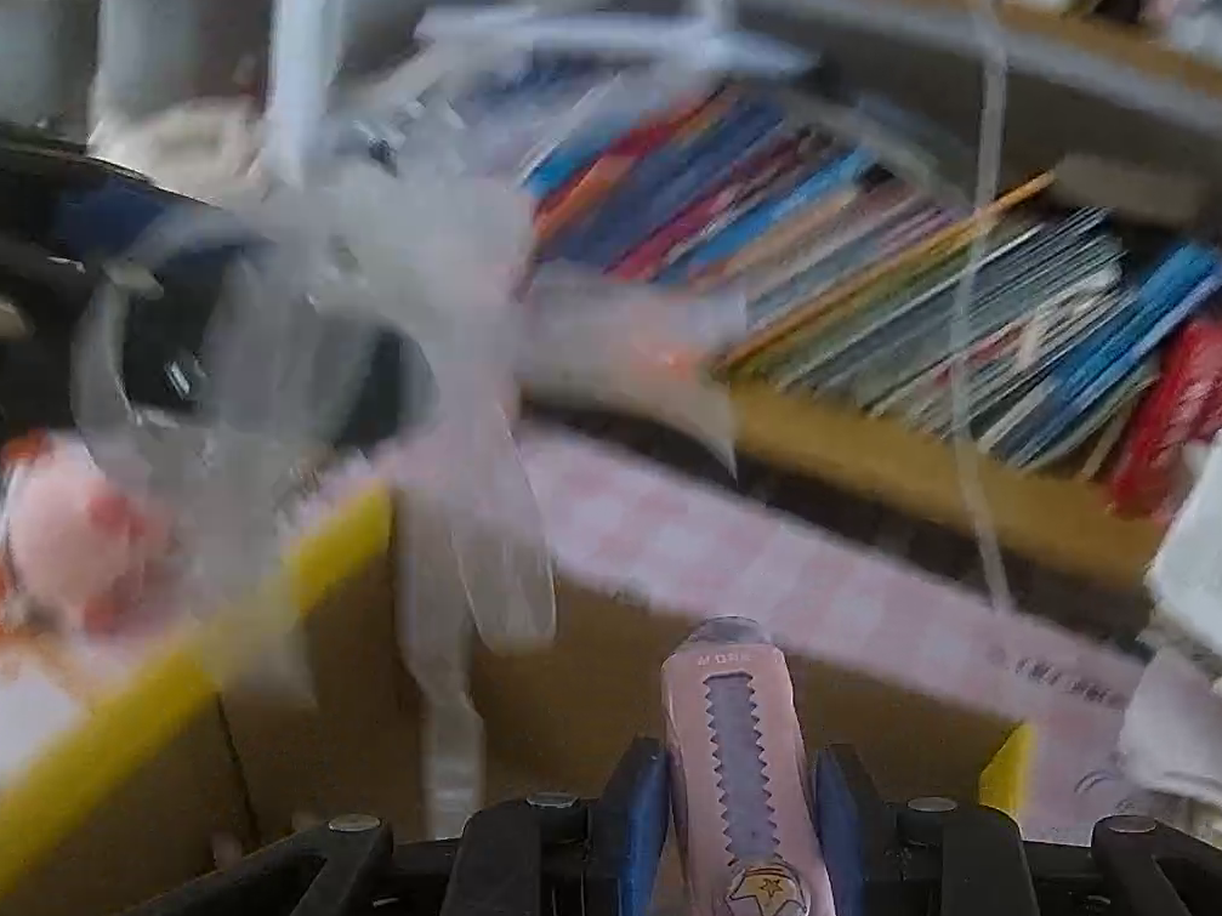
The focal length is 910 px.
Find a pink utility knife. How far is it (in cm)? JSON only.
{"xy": [752, 820], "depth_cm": 11.8}
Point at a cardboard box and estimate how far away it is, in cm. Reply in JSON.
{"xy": [181, 710], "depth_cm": 23.3}
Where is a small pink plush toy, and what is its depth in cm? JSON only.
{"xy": [84, 528], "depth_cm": 34.2}
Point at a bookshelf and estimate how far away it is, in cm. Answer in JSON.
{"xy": [1006, 313], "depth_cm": 54.1}
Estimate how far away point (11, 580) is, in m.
0.337
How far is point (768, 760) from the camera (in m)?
0.124
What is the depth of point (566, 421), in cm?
61.8
